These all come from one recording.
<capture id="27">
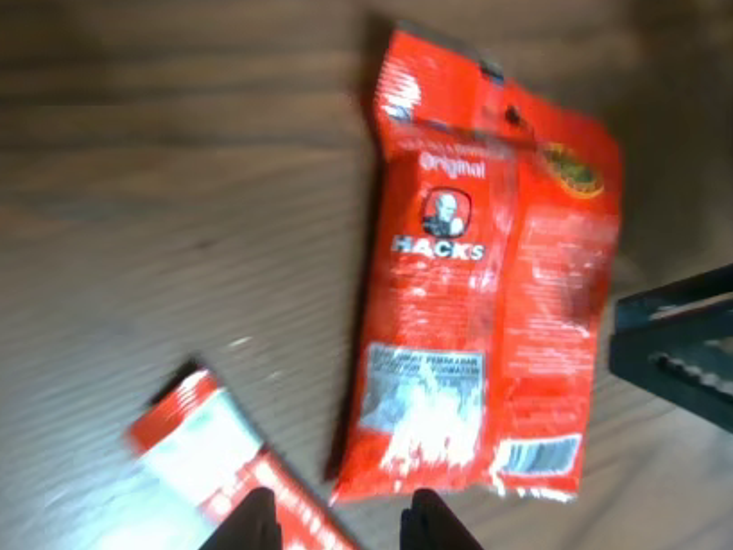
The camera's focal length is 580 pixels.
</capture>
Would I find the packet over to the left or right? Right
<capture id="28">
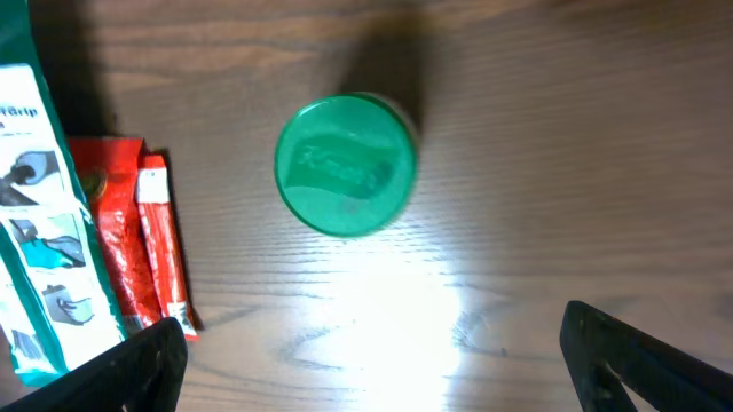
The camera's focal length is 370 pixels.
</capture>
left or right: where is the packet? Left
